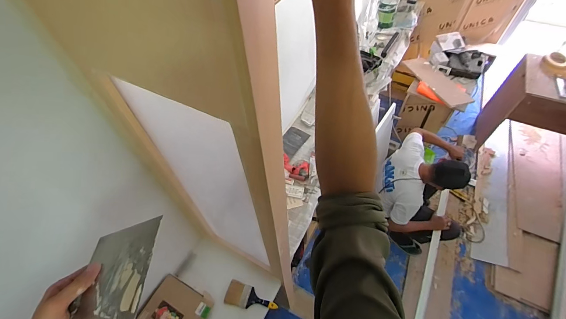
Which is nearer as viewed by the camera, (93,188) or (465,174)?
(93,188)

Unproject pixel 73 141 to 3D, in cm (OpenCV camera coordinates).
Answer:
(-68.1, -6.0, 85.8)

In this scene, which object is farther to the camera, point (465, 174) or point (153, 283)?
point (465, 174)

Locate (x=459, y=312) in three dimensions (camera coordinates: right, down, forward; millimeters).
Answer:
(1311, 1134, 1981)

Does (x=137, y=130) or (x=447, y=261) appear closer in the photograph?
(x=137, y=130)

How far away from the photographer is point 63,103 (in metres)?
0.820

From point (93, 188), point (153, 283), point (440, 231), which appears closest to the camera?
point (93, 188)

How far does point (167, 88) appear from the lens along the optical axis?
47.7 centimetres

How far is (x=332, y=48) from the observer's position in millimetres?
262

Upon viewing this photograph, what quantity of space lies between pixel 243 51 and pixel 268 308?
1285mm

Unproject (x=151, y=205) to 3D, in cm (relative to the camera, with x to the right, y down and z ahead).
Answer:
(-52.3, 18.4, 105.0)

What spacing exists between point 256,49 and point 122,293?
33.5 cm

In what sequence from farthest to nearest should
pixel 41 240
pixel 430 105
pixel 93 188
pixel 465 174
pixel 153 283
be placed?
1. pixel 430 105
2. pixel 465 174
3. pixel 153 283
4. pixel 93 188
5. pixel 41 240

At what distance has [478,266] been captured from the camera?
2220 mm

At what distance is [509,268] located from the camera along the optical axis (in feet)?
7.038

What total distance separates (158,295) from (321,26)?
55.08 inches

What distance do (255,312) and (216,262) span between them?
0.316 m

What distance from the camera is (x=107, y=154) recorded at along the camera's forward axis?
93.8 centimetres

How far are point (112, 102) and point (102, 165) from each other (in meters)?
0.377

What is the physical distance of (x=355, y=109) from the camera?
11.29 inches

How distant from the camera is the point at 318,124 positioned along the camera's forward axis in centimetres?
32.5

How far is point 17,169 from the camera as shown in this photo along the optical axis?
744 millimetres

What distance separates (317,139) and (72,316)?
0.367m
